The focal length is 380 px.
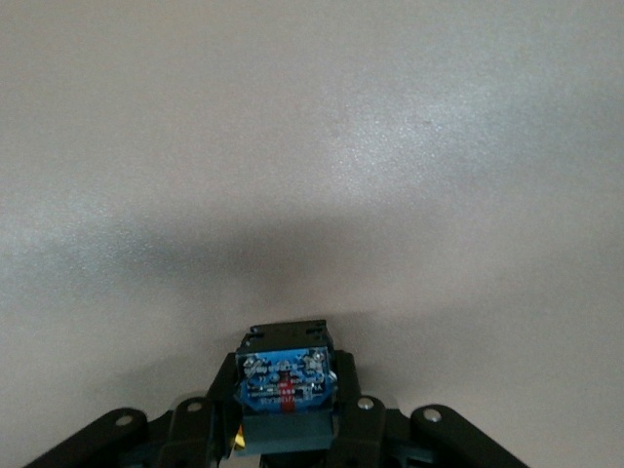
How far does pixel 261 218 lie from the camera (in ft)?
0.507

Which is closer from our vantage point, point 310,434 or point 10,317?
point 310,434

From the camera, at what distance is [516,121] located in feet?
0.487

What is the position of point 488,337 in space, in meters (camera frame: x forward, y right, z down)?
(0.158, 0.074, 0.043)

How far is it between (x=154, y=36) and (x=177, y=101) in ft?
0.087

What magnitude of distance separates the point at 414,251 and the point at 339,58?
82mm

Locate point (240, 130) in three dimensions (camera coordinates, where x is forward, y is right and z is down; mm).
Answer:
(151, -30, -42)

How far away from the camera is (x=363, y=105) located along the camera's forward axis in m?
0.149

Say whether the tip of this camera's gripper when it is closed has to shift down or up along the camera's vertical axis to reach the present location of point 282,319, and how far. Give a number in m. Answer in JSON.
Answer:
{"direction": "up", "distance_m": 0.025}

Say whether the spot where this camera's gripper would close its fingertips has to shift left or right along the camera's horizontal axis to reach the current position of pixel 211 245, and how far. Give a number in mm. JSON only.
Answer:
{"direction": "left", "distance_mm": 32}

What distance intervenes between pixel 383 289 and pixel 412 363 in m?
0.035

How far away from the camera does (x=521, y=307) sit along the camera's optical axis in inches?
6.17

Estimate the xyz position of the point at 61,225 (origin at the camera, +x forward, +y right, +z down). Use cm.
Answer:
(15.6, -10.5, -0.4)

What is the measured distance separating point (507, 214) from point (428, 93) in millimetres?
59

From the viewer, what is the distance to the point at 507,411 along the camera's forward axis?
0.161 m

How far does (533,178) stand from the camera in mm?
151

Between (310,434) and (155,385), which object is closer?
(310,434)

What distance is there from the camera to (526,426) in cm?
16.2

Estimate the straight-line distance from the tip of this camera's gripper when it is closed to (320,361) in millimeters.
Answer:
37

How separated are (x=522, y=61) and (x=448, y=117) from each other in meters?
0.035

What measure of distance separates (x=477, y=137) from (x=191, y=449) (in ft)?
0.471

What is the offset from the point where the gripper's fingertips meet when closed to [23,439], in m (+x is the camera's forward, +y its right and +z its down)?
(0.002, -0.118, 0.031)

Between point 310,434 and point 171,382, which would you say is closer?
point 310,434

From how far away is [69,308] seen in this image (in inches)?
6.29

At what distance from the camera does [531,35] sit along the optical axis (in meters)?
0.145
